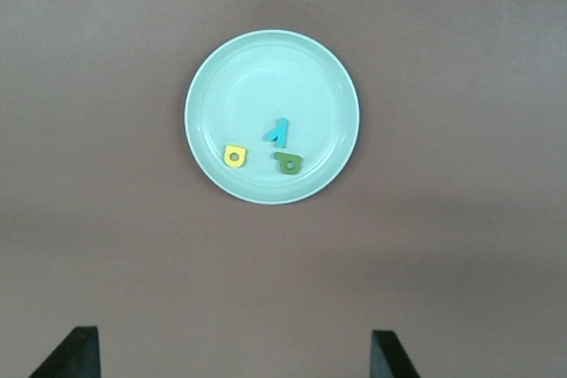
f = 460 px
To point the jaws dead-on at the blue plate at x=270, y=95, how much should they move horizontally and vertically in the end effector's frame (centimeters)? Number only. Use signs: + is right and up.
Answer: (1.6, 10.5)
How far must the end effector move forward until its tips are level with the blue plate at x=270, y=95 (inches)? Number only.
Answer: 15.5
